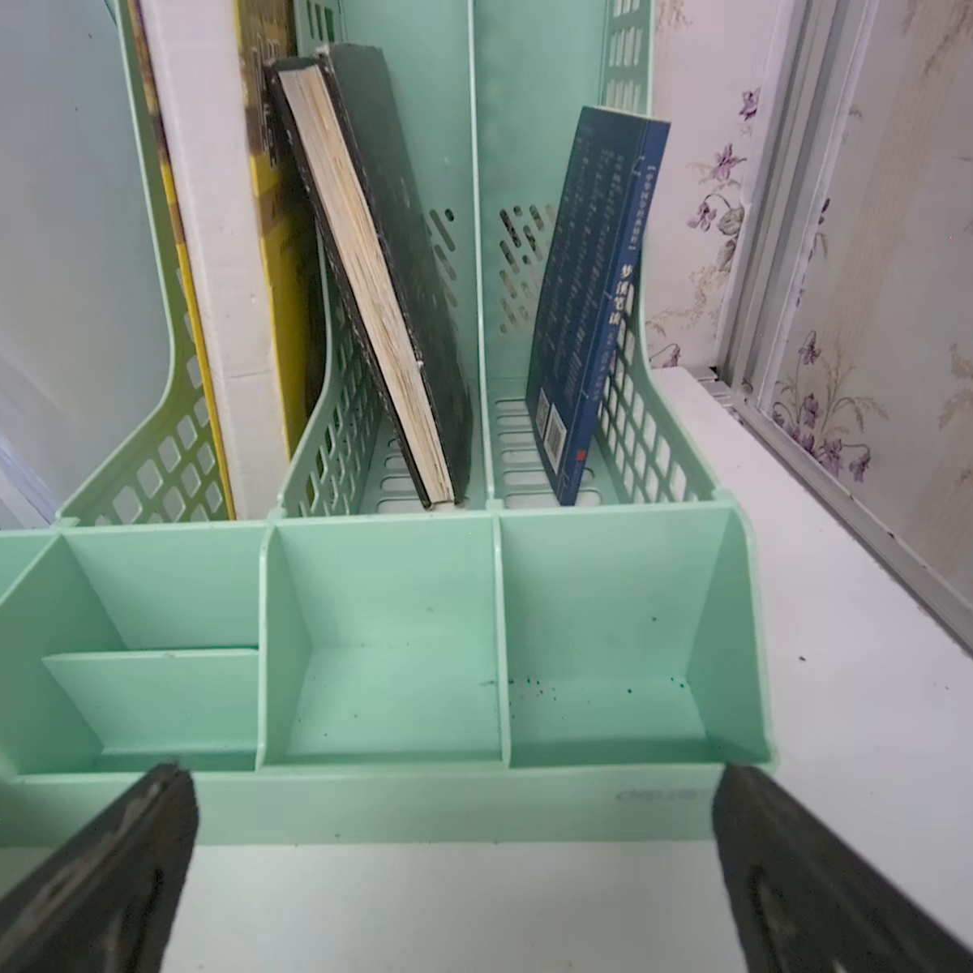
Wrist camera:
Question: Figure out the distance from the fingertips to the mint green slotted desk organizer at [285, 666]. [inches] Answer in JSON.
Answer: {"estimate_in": 4.5}

